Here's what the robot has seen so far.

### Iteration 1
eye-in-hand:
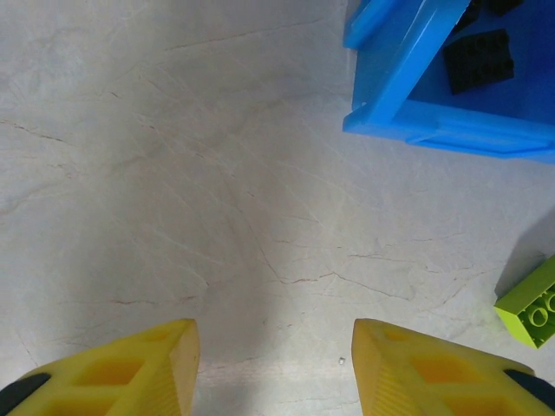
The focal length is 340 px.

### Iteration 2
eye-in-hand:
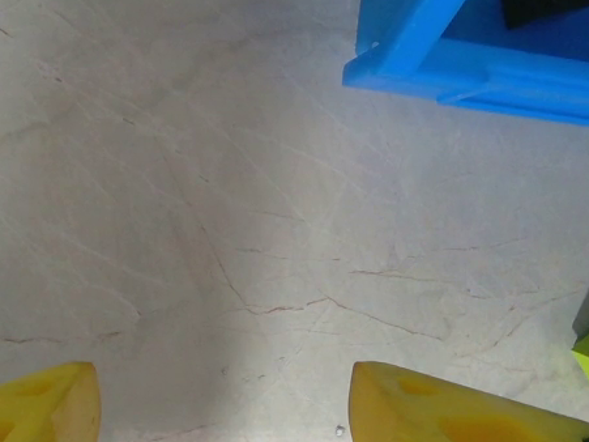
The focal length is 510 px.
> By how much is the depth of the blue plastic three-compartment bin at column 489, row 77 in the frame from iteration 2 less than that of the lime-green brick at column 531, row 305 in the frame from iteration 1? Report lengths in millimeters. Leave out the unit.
59
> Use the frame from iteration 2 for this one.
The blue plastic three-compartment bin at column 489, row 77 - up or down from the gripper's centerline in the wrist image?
up
